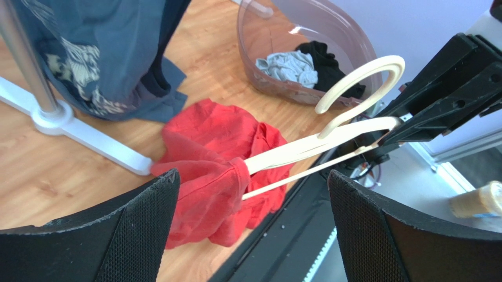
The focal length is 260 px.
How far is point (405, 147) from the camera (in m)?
0.796
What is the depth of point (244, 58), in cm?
55.1
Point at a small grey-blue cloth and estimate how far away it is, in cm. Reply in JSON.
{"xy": [288, 65], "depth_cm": 63.5}
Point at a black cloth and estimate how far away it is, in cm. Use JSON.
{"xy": [330, 75], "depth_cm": 69.7}
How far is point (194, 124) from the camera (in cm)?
51.7
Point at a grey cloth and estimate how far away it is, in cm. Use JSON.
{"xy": [122, 84], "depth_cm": 28.7}
